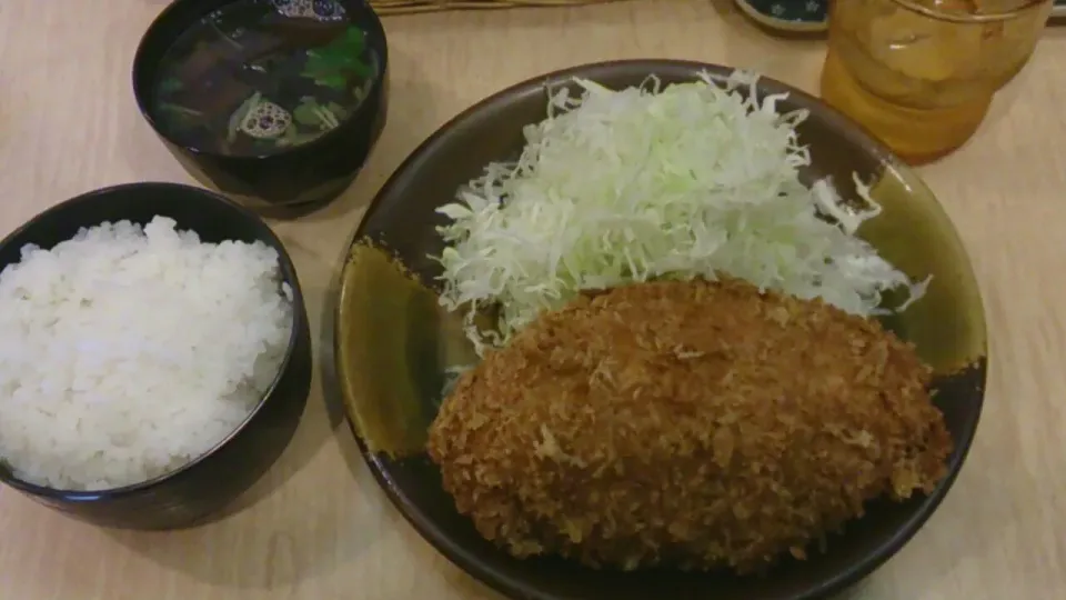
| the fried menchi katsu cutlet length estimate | 17 centimeters |
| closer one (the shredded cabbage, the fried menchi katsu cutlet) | the fried menchi katsu cutlet |
